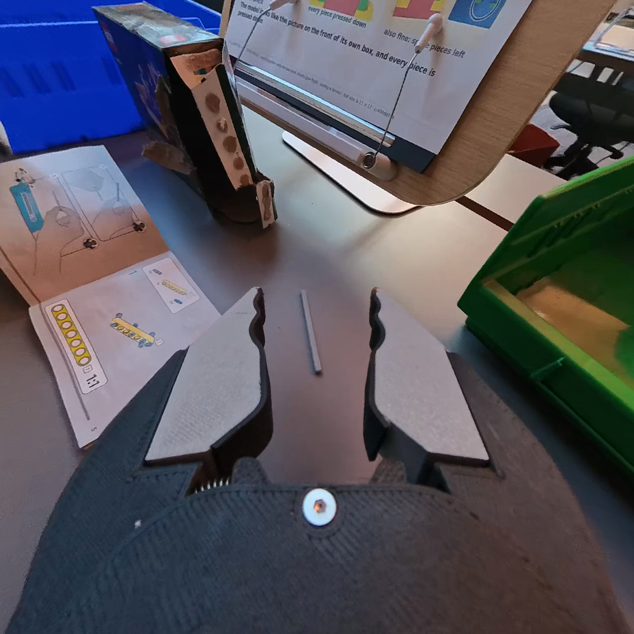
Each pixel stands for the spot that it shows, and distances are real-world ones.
1. How far is the spot at (64, 283) away from the spot at (386, 503)? Round it. Reply in plain English.
A string stretched from the spot at (64, 283) to the spot at (386, 503) would measure 0.26m.
2. Along the optical axis, what's the offset from the spot at (386, 503) to the spot at (107, 353)? Round it. Reply in plain English.
The spot at (107, 353) sits deeper in the scene than the spot at (386, 503), by 0.13m.
3. Tell me if the spot at (492, 47) is farther away than the spot at (64, 283).
no
